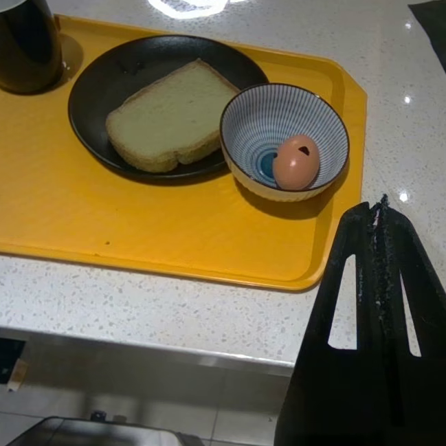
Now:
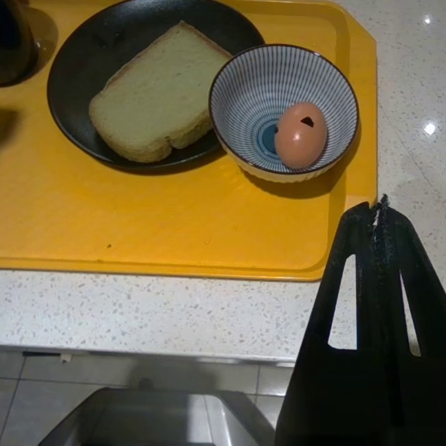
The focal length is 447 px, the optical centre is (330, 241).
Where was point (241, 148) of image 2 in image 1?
[244, 166]
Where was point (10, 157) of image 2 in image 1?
[23, 155]
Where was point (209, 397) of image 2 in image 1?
[165, 434]
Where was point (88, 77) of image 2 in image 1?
[107, 95]
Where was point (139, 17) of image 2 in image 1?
[160, 52]
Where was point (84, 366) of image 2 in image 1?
[31, 397]
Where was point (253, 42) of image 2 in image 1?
[261, 82]
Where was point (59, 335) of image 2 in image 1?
[47, 320]
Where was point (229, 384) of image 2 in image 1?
[185, 425]
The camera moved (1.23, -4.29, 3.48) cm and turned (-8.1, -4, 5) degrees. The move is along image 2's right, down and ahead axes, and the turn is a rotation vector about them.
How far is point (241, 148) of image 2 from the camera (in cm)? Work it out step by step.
Match in image 1: (244, 166)
Lens distortion: small
With the camera's turn undone = (244, 166) rotated by (8.1, 4, -5) degrees = (265, 107)
Shift in y = 107 - 148 = -41 px
Pixels from centre = 107 - 241 = -134 px
Depth = (focal length * move down - pixels from centre * move ahead) / shift = (447 * (-4.29) - (-134) * 3.48) / (-41) = (-1917.63 - (-466.32)) / (-41) = -1451.31 / (-41) = 35.4 cm
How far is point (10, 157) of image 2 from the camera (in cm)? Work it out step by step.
Match in image 1: (23, 155)
Lens distortion: small
With the camera's turn undone = (23, 155) rotated by (8.1, 4, -5) degrees = (49, 119)
Shift in x = 49 - 10 = 39 px
Pixels from centre = 49 - 330 = -281 px
Depth = (focal length * move right - pixels from centre * move ahead) / shift = (447 * 1.23 - (-281) * 3.48) / 39 = (549.81 - (-977.88)) / 39 = 1527.69 / 39 = 39.2 cm
